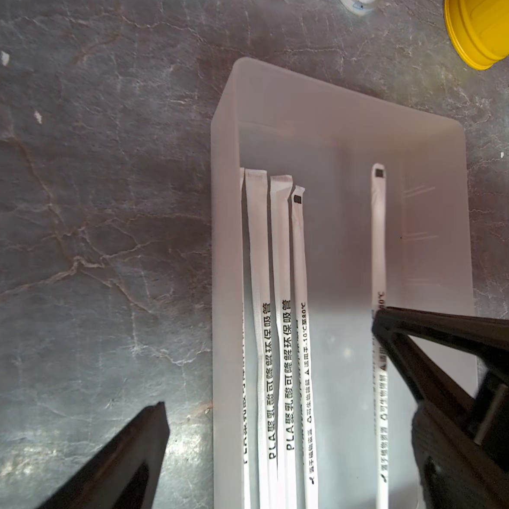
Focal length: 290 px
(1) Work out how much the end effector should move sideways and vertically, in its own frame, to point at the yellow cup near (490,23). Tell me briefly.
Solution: Go 19.6 cm right and 14.6 cm up.
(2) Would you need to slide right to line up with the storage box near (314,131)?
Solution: yes
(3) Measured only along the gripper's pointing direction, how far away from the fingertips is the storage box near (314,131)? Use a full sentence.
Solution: Moving straight along its axis, the tool tip reaches the level of the storage box near (314,131) after 17.2 cm.
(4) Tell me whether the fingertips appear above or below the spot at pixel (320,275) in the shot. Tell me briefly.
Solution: In the shot, the fingertips are below the spot at pixel (320,275).
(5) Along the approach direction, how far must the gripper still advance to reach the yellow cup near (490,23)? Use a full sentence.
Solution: Along the gripper's pointing direction, the yellow cup near (490,23) lies ahead of the fingertips by 27.9 cm.
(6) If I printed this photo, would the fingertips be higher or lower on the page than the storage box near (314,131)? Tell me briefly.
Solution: The fingertips are lower in the photo.
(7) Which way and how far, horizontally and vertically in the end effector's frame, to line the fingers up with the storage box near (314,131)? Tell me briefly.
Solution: Move the gripper 2.1 cm right and 6.5 cm up.
